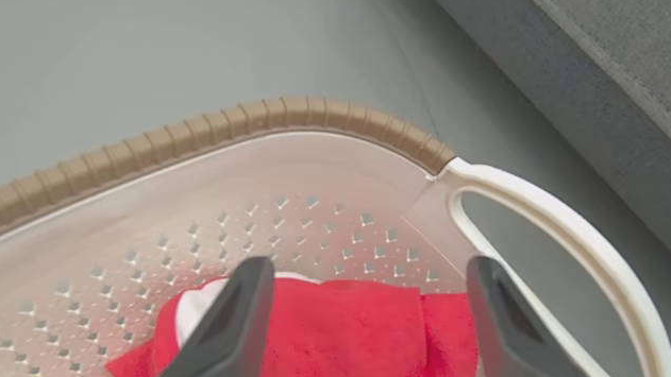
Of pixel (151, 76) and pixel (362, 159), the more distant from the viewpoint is pixel (151, 76).
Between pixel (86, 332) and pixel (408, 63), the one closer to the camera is pixel (86, 332).
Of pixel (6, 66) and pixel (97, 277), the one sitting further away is pixel (6, 66).
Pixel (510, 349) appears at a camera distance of 8 centimetres.
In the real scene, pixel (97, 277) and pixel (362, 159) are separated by 11 centimetres, point to point.
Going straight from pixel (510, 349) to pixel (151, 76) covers 37 centimetres.
